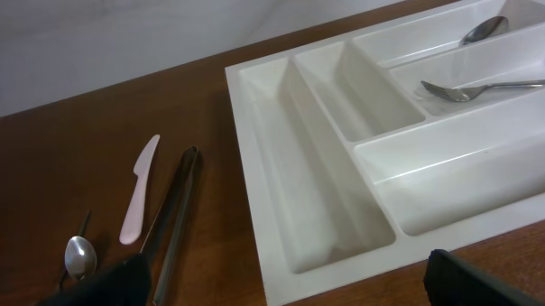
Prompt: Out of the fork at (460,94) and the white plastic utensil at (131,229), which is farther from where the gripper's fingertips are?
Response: fork

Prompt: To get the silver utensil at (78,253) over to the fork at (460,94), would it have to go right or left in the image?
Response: right

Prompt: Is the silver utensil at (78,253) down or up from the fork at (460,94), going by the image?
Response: down

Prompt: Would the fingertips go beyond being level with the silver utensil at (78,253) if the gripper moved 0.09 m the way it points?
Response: no

